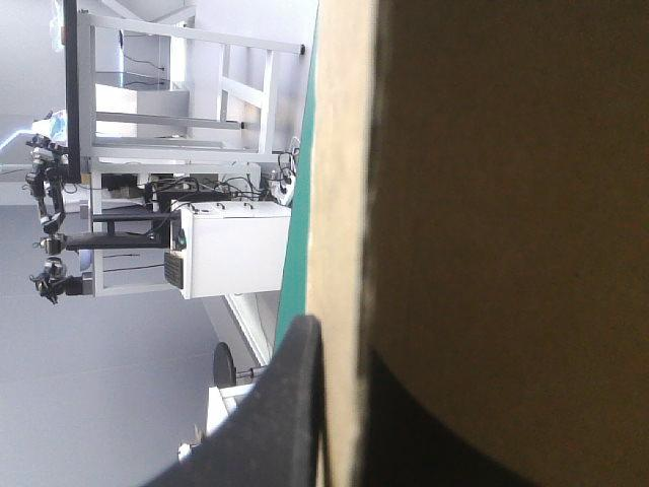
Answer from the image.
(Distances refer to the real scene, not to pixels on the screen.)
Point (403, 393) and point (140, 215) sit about 2.73m from each other.
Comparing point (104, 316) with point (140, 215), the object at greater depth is point (104, 316).
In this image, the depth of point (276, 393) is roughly 0.08m.
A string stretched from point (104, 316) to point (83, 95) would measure 1.65m.
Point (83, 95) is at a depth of 2.23m.
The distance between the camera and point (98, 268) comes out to 2.65m.
